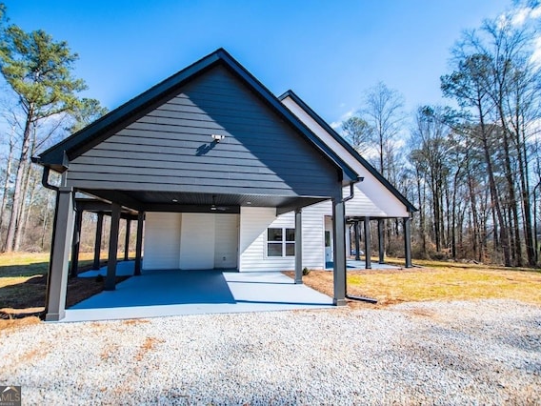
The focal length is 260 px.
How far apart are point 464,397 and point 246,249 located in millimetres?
9034

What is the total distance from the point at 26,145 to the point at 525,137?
31.2 m

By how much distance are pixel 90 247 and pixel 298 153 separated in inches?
907

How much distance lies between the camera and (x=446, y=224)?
23.7 m

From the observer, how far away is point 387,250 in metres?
23.1

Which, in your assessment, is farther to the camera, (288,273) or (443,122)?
(443,122)

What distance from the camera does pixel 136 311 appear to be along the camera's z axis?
18.4ft

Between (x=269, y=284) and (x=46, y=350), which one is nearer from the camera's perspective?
(x=46, y=350)

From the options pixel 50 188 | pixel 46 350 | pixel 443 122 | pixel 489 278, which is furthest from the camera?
pixel 443 122

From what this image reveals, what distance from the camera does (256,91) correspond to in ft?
20.4

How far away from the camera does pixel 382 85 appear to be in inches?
835

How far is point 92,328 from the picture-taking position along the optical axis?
457 cm

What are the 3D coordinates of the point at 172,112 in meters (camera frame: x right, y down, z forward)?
(-2.15, -1.99, 5.78)

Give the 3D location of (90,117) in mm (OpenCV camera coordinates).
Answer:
(-13539, -6402, 19538)

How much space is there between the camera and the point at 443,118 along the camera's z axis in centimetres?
1803

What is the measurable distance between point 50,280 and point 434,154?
2408cm

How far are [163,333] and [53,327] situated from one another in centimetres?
197

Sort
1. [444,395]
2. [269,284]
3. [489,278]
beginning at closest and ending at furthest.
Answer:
[444,395] → [269,284] → [489,278]

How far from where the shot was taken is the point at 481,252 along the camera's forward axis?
17993 mm

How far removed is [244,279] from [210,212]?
3.50 m

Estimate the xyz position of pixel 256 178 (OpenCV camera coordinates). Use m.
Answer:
(-0.32, -0.56, 6.04)

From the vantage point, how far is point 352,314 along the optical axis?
18.4 ft

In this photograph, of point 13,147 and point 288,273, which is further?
point 13,147
